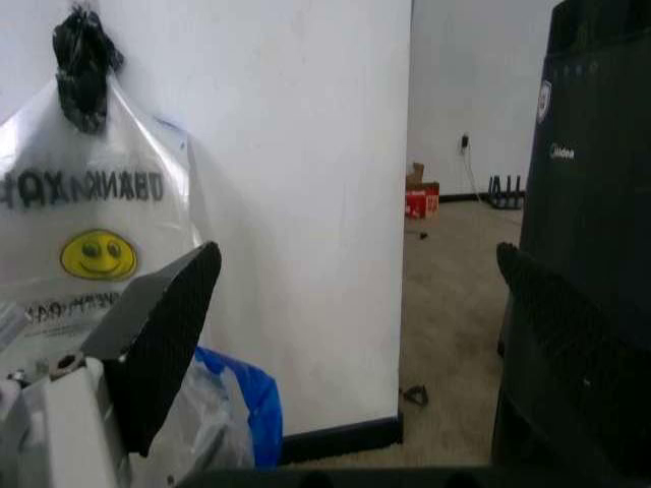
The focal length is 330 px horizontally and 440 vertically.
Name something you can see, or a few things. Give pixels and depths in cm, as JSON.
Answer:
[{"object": "garbage bag", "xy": [98, 245], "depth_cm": 51.6}]

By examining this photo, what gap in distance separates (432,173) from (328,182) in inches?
95.33

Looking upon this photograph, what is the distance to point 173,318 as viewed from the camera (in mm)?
89

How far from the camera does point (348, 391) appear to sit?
2.220ft

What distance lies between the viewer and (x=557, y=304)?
0.092 m

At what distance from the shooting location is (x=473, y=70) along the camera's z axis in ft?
8.823

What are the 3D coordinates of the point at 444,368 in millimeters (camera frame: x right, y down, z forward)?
(353, 263, 950)

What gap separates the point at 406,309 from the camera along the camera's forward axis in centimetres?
126.4

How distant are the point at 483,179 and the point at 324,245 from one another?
268.7cm

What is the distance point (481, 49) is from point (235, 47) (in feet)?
9.054

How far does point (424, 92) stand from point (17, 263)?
272.1 centimetres

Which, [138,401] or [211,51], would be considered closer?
[138,401]

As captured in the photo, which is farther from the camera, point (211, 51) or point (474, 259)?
point (474, 259)

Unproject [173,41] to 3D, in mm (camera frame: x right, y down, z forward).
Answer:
(-229, -239, 506)

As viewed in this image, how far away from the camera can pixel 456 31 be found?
8.601ft

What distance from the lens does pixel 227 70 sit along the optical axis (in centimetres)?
52.8

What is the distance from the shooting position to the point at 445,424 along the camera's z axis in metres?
0.767

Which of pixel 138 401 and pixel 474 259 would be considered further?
pixel 474 259
